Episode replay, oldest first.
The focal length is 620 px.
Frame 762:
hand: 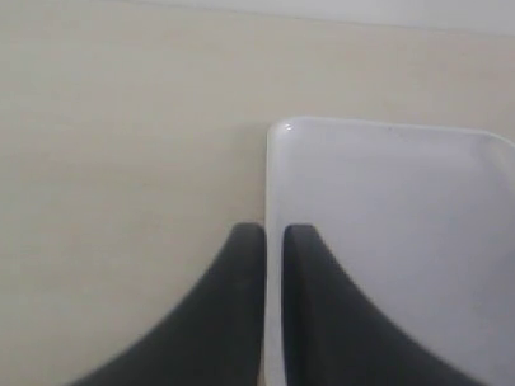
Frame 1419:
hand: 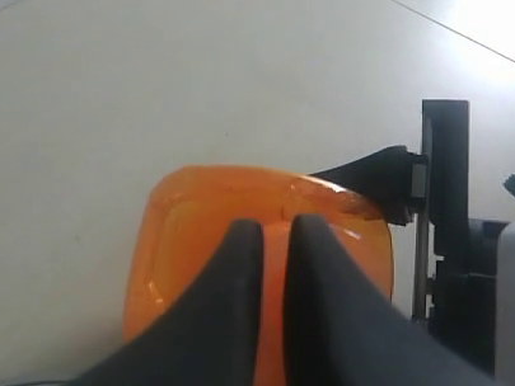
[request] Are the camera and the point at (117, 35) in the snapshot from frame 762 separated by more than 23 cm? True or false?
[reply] True
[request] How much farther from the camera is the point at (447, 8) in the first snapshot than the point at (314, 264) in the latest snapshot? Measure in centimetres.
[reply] 52.7 cm
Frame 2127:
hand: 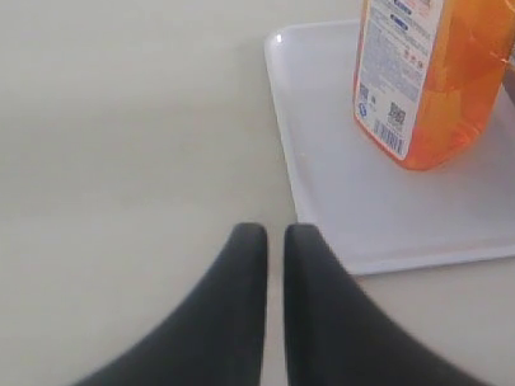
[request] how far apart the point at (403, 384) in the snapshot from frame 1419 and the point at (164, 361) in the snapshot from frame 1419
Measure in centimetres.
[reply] ~2.6 cm
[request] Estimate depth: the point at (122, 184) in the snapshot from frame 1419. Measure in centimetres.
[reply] ~45.4 cm
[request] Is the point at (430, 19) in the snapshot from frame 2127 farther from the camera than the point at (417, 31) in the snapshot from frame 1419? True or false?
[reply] False
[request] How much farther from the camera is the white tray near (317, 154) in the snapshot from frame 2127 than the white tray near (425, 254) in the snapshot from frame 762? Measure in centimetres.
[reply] 8.8 cm
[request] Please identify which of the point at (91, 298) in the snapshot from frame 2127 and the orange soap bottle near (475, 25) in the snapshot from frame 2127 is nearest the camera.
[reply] The orange soap bottle near (475, 25) in the snapshot from frame 2127
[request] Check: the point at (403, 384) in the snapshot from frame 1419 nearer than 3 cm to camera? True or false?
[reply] False
